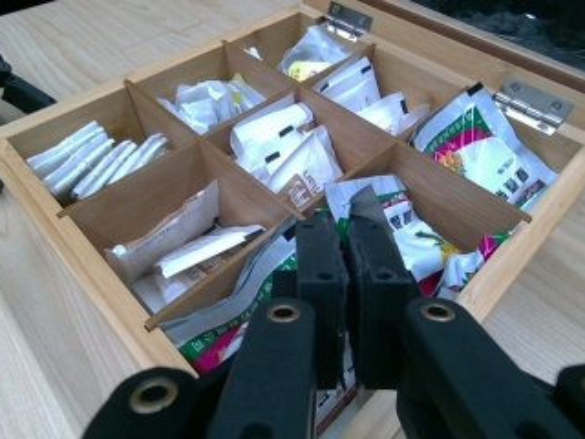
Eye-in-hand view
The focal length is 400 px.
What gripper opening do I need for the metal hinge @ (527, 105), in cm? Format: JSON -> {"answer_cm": 2}
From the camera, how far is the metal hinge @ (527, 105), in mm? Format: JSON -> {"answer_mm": 220}
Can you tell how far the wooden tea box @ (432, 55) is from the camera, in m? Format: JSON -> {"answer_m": 0.25}
